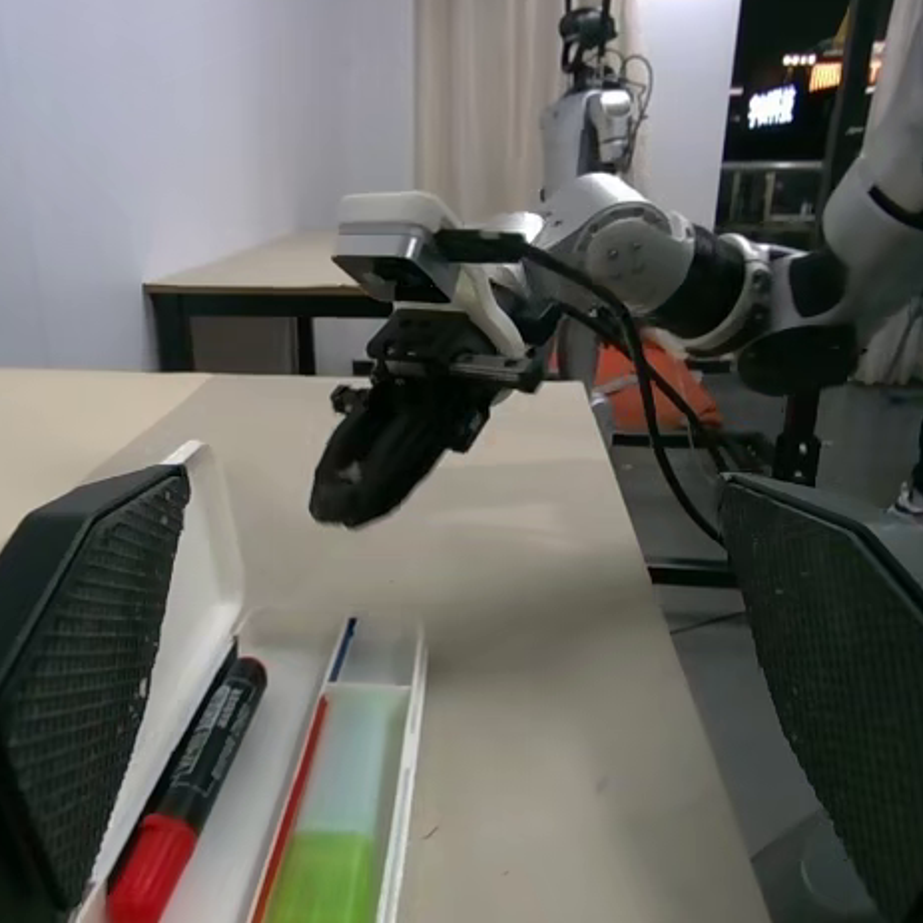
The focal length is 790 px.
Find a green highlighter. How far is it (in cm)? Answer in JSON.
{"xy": [327, 878], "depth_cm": 24.6}
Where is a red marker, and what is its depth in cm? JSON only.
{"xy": [142, 892], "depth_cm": 23.3}
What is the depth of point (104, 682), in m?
0.076
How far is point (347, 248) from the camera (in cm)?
32.6
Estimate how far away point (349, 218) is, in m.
0.331
